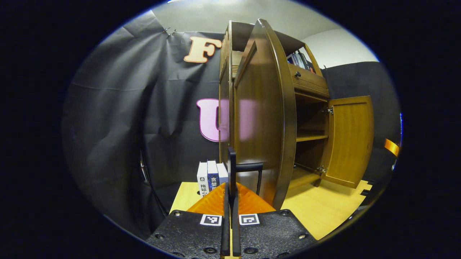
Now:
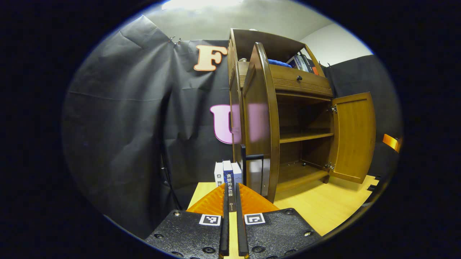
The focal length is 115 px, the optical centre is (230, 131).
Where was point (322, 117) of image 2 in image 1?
[316, 118]
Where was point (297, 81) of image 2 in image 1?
[295, 77]
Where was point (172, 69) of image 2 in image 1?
[161, 59]
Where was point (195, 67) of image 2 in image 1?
[185, 58]
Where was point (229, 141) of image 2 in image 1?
[216, 138]
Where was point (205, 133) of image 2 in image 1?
[190, 129]
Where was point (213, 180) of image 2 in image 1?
[196, 181]
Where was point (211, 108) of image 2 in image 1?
[198, 102]
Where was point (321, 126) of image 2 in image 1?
[314, 127]
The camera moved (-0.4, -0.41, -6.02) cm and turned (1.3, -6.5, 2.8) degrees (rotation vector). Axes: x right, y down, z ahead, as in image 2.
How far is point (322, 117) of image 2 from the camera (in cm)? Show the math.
Same point in image 1: (316, 118)
Lens distortion: too large to triangulate
Depth by eye ≈ 52.8 cm
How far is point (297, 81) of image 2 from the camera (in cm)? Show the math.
Same point in image 1: (295, 77)
Lens distortion: too large to triangulate
Depth by eye ≈ 39.7 cm
